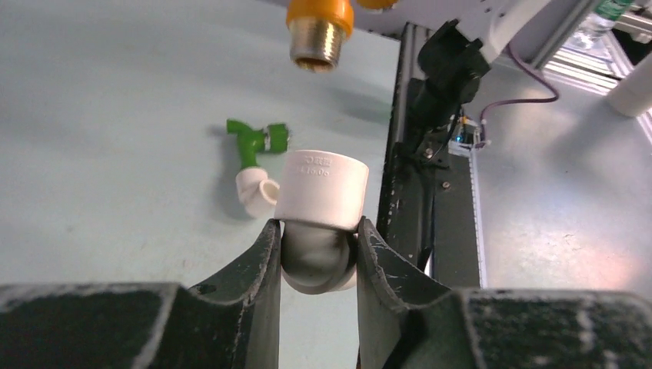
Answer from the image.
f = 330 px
sensor-to-green faucet at 267,138 distance: 16.8 inches
the white elbow fitting at 324,176 breadth: 1.3 inches
the white elbow fitting at 324,176 distance from lens: 5.0 inches
approx. length of the white elbow fitting at 324,176: 2.2 inches
